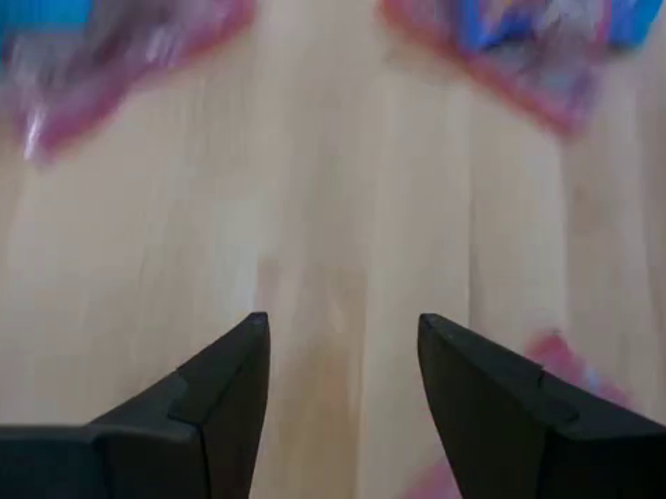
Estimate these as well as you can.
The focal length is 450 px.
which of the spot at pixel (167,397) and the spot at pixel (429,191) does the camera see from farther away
The spot at pixel (429,191).
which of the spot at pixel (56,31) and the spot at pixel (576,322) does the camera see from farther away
The spot at pixel (576,322).
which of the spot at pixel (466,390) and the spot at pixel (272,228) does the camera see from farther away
The spot at pixel (272,228).
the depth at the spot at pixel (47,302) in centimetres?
Around 14.6 cm.
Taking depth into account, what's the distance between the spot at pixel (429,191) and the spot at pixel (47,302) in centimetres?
Around 15.1 cm.
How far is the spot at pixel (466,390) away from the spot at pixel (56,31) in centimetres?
Around 18.3 cm.
